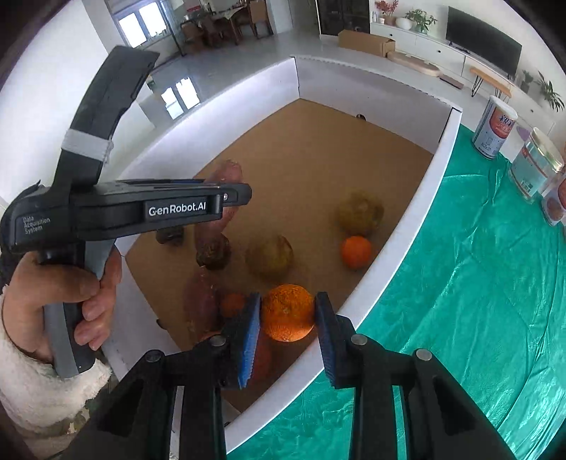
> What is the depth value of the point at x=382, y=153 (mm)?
Approximately 277 mm.
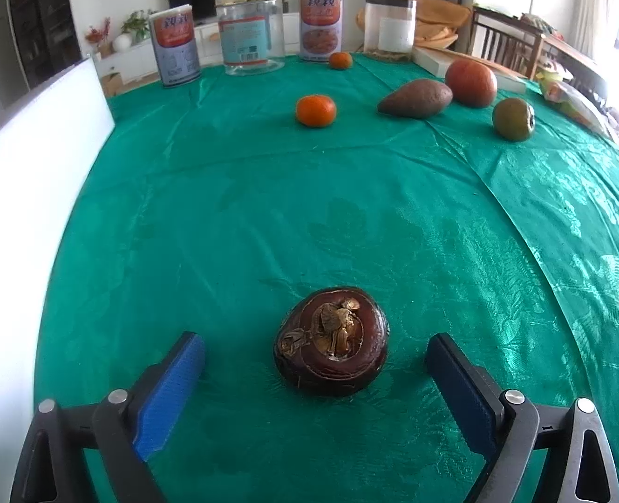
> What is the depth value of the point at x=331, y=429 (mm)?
Approximately 93 mm.
